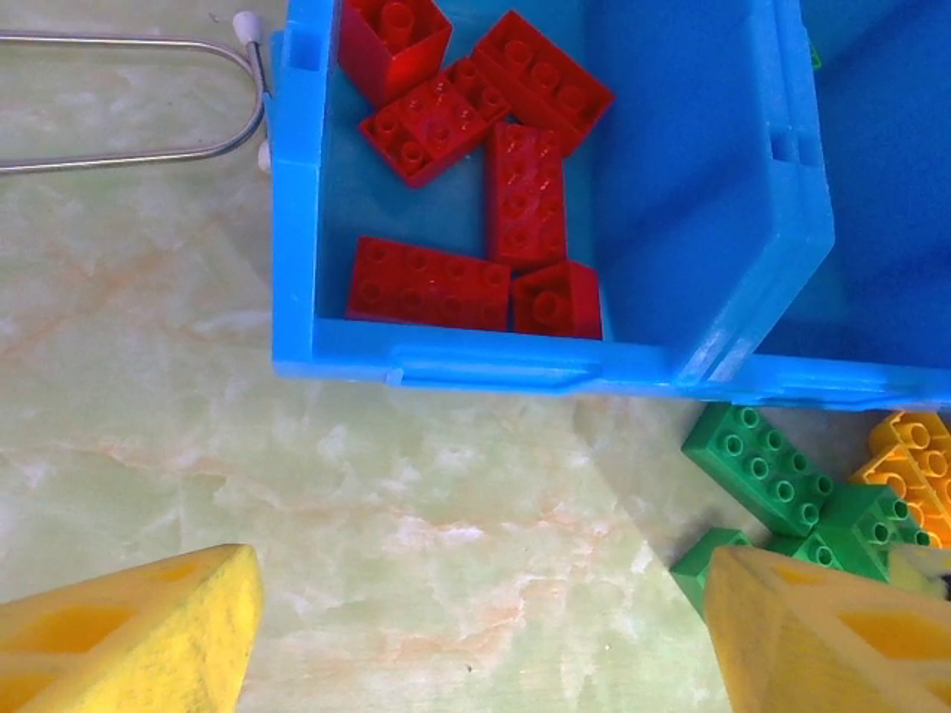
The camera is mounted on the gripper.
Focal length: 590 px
Input: Is 10 cm more than the distance from the fingertips to the green brick at pixel (734,444)?
Output: no
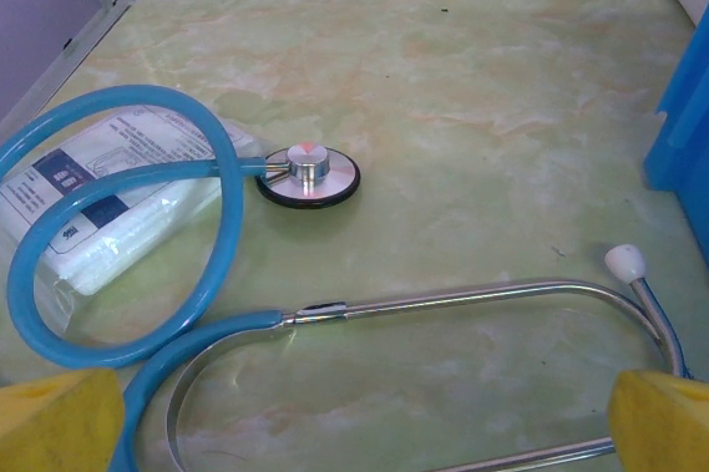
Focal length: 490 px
Input: Is 5 cm more than the distance from the fingertips to the stethoscope?
Output: no
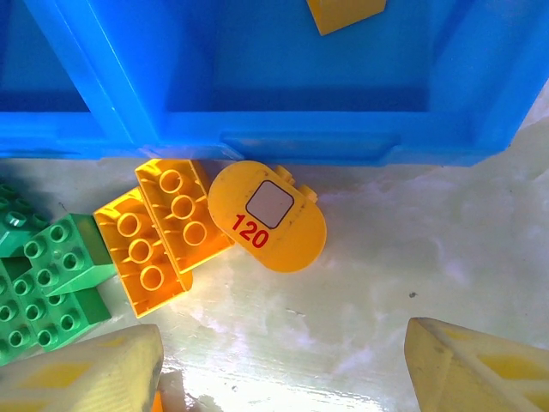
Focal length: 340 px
Input: Is 6.5 cm more than the distance from the fingertips to the orange lego at pixel (151,282)?
Output: no
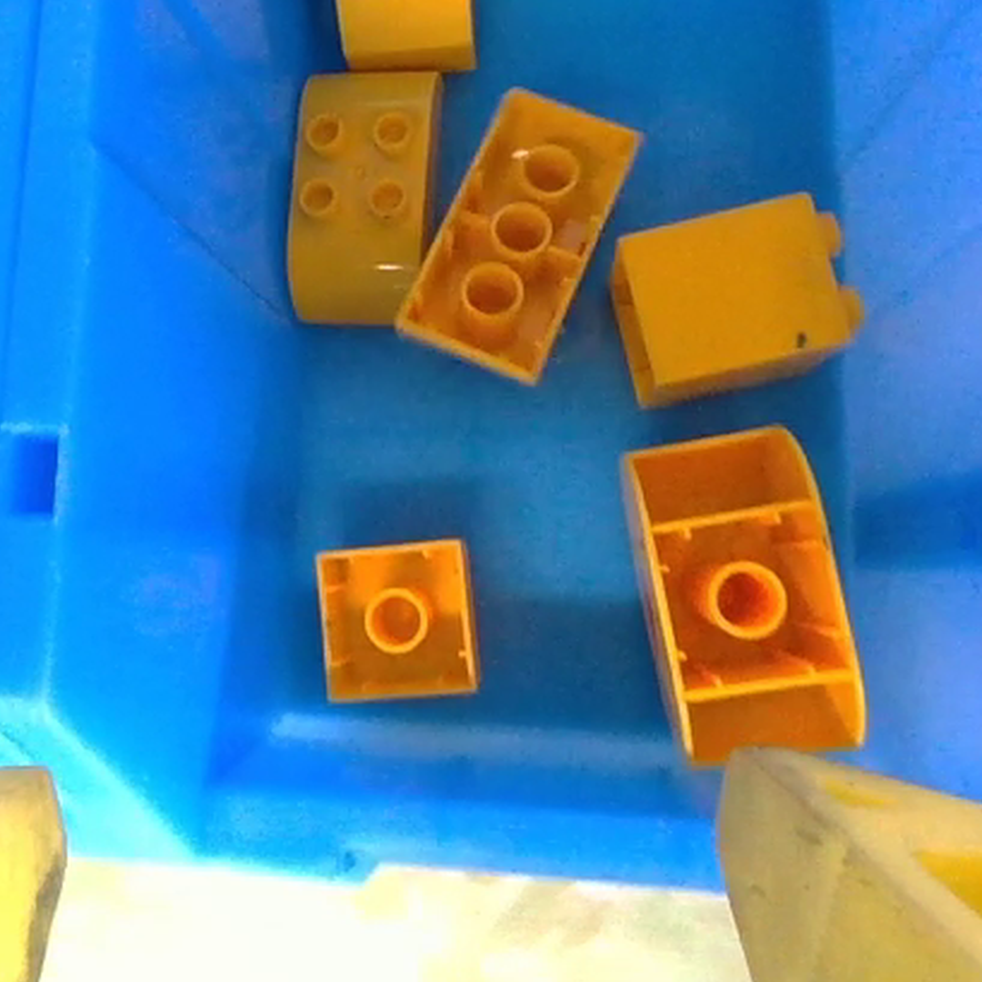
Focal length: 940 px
Input: Is 30 cm more than the distance from the fingertips to the orange lego at pixel (491,301)?
Output: yes
